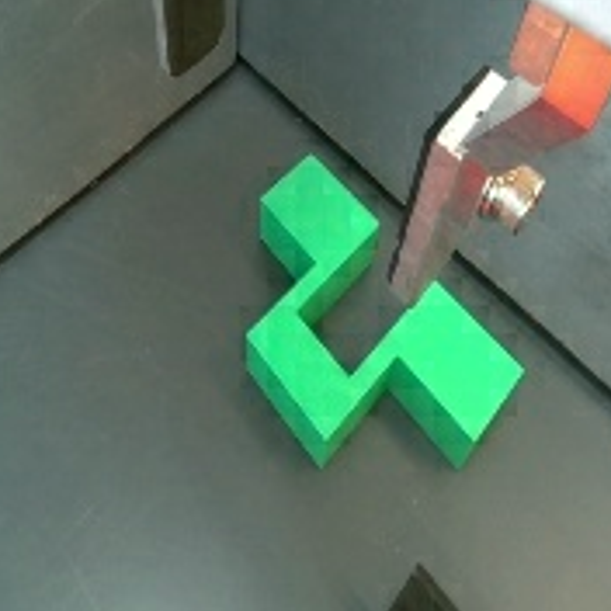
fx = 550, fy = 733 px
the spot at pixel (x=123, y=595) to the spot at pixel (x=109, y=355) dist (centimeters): 10
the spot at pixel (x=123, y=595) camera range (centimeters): 27
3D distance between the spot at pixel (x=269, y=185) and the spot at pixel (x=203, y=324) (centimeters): 10
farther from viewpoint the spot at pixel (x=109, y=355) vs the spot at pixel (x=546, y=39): spot at pixel (x=109, y=355)
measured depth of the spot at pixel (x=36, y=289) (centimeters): 33
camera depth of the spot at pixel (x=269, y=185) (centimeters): 38
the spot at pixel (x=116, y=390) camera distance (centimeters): 31
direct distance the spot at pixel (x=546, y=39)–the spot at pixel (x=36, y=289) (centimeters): 32
